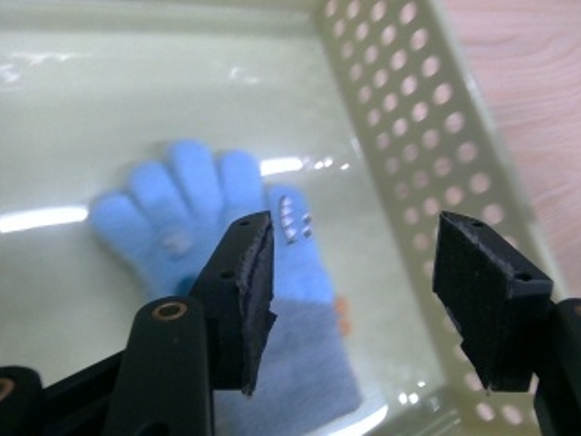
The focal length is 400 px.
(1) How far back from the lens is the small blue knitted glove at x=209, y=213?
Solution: 6.8 inches.
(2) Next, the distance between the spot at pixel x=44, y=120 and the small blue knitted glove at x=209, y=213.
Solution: 3.3 inches.
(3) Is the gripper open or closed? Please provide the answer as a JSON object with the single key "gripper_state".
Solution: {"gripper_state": "open"}
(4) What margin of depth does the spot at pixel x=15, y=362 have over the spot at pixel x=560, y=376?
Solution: 3.6 inches.
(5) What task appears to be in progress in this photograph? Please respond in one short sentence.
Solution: The gripper appears to be positioned to pick up an item from the basket.
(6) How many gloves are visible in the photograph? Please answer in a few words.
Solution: One glove.
